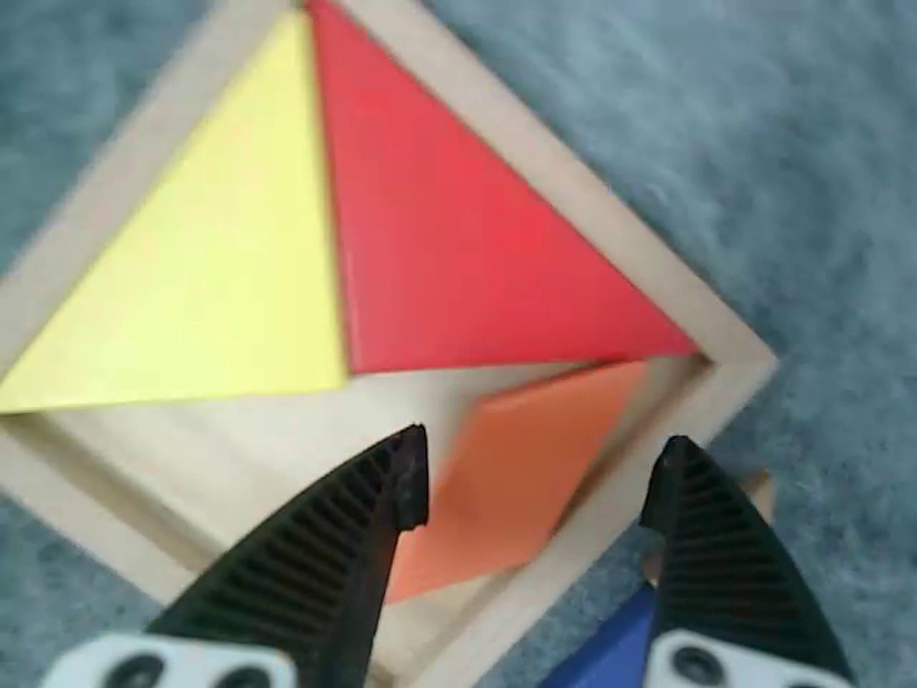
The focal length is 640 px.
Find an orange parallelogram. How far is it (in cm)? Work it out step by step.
Position in the image: (519, 470)
Edge pixels: (422, 593), (589, 368)
Size in the image = sqrt((589 - 422)^2 + (593 - 368)^2) = 280 px
Physical size ≈ 5.8 cm
Distance = focal length * physical size / size in the image = 640 * 5.8 / 280 = 13.3 cm
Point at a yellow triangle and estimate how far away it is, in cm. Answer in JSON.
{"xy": [217, 301], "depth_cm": 12.2}
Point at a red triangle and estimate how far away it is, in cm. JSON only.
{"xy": [446, 244], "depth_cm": 12.2}
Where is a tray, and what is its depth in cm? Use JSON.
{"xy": [734, 376], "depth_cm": 13.1}
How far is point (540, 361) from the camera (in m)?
0.128
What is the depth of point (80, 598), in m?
0.139
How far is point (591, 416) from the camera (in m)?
0.130
